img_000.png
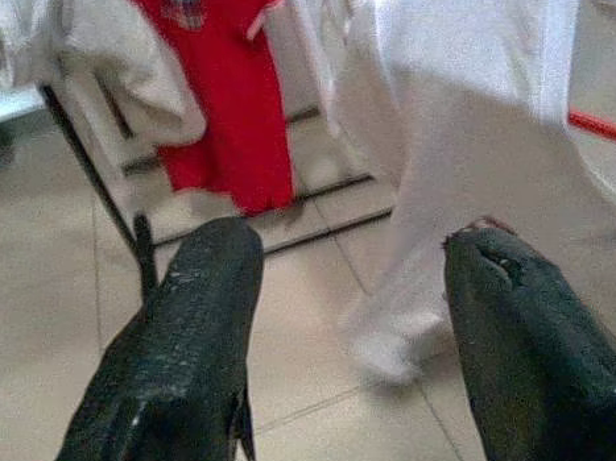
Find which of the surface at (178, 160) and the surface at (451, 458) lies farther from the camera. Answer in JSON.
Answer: {"result": "surface at (178, 160)"}
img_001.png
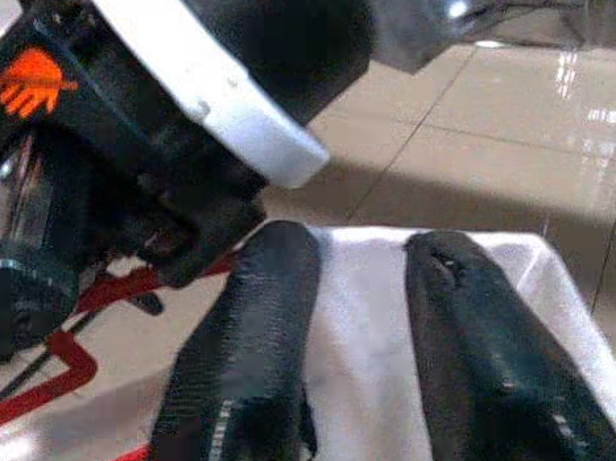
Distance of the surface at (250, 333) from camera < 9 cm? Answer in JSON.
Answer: {"result": true}
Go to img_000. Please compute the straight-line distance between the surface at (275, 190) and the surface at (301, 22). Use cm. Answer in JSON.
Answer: {"result_cm": 35.6}
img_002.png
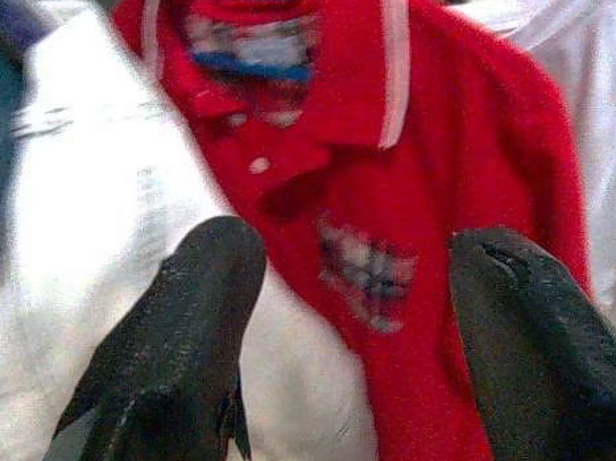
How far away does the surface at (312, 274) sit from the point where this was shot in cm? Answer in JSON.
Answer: {"result_cm": 41.0}
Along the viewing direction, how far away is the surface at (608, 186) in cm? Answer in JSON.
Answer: {"result_cm": 33.8}
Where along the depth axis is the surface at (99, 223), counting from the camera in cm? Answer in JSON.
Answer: {"result_cm": 20.6}
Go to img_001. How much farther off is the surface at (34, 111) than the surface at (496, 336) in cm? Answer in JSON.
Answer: {"result_cm": 3.6}
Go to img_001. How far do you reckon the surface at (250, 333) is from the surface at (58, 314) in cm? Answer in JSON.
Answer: {"result_cm": 4.2}
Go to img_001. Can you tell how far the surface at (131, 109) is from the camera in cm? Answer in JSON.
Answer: {"result_cm": 9.8}
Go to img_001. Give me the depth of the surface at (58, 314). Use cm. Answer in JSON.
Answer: {"result_cm": 8.9}
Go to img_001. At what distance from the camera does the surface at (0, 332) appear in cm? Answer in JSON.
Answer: {"result_cm": 9.0}
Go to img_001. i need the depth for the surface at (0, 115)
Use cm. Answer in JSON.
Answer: {"result_cm": 10.6}
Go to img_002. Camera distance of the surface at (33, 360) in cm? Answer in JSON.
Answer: {"result_cm": 20.8}
